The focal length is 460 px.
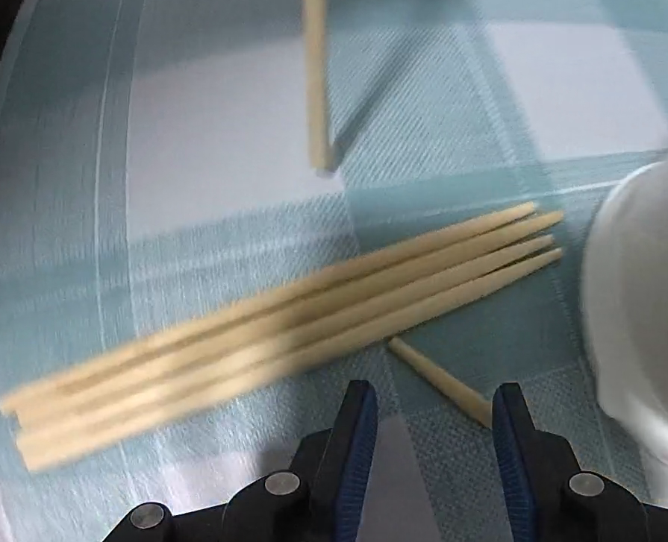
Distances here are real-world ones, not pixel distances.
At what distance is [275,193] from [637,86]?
0.550ft

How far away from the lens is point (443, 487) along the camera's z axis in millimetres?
133

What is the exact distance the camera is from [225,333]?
152 millimetres

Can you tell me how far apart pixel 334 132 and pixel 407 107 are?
29 millimetres

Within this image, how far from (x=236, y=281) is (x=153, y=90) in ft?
0.314

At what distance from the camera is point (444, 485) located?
13.3 centimetres

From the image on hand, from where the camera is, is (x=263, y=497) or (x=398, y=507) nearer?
(x=263, y=497)

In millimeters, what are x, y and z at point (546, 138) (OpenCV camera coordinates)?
(81, -53, 161)

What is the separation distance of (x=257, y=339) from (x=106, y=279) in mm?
65

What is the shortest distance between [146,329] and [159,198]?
0.160 ft

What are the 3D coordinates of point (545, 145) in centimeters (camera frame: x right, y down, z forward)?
(8.0, -5.0, 16.0)

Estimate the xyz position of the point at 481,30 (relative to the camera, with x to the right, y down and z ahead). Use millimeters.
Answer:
(58, -105, 172)

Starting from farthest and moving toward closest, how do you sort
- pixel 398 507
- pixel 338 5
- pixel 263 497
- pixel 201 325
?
pixel 338 5, pixel 201 325, pixel 398 507, pixel 263 497

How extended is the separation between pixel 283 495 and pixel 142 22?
21.6cm

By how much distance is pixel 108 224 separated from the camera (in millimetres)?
164

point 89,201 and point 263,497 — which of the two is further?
point 89,201

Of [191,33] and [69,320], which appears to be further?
[191,33]

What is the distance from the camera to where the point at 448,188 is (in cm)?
15.8

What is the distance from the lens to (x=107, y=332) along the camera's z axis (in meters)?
0.154

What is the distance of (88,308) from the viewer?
157mm

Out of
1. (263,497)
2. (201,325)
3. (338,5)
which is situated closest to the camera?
(263,497)

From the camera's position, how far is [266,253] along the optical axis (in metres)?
0.159

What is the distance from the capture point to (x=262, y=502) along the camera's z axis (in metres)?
0.071
